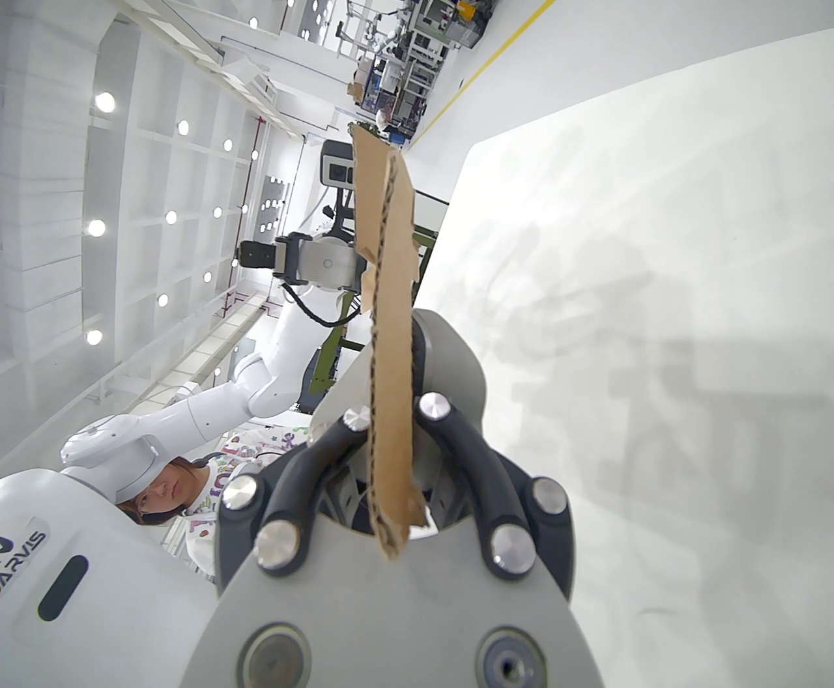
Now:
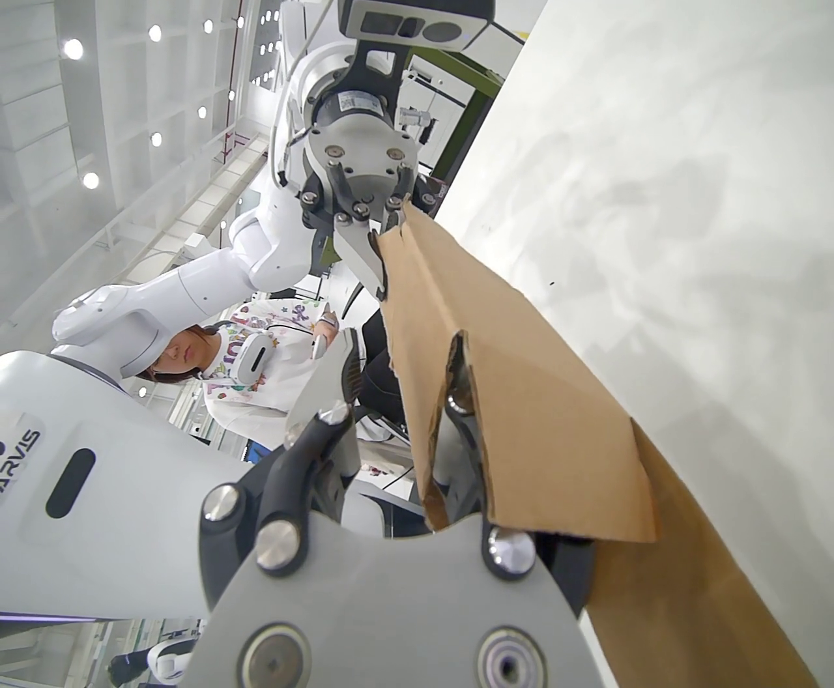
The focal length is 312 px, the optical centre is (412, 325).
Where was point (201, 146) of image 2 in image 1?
[204, 304]
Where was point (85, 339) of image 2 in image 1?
[93, 461]
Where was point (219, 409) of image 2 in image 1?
[200, 549]
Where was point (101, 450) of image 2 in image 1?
[94, 559]
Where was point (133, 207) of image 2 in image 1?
[131, 360]
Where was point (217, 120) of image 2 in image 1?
[221, 283]
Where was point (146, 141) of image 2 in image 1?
[153, 302]
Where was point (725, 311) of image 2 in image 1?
[570, 355]
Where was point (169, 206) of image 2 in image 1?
[166, 357]
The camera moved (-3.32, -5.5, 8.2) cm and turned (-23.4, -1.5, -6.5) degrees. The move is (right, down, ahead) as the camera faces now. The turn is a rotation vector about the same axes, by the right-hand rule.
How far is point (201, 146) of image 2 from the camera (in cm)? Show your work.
Same point in image 1: (204, 304)
Lens distortion: too large to triangulate
Depth ≈ 512.8 cm
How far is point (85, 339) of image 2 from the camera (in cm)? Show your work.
Same point in image 1: (93, 461)
Lens distortion: too large to triangulate
Depth ≈ 40.8 cm
